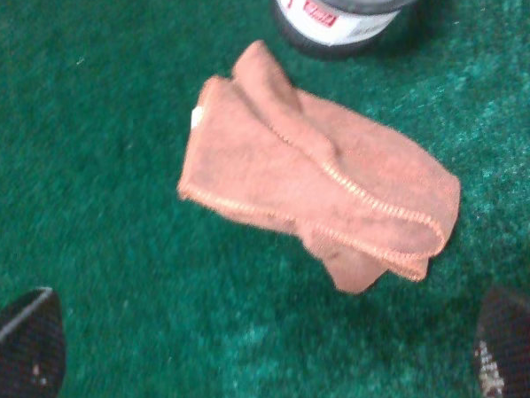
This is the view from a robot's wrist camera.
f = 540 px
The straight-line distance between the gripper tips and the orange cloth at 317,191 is 19.0 centimeters.
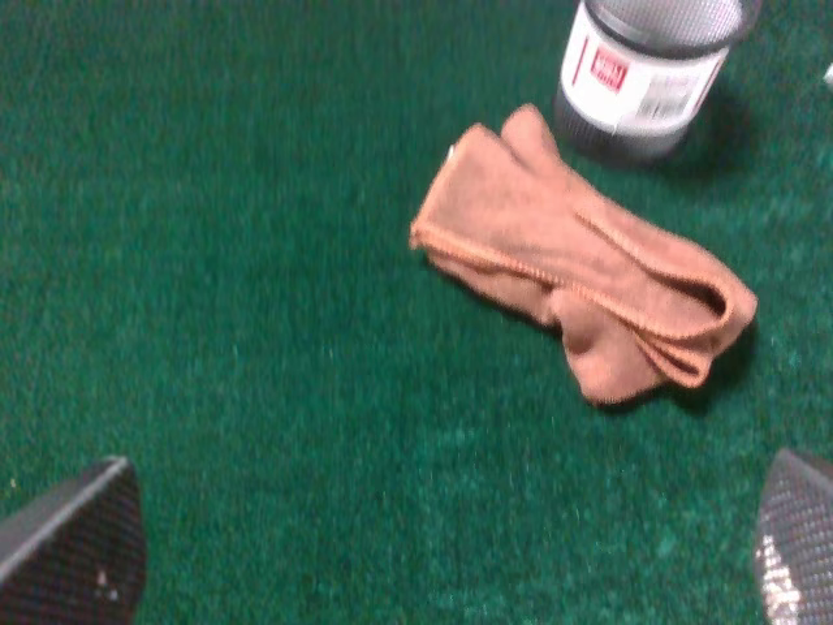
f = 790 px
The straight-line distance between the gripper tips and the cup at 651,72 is 31.6 centimeters.
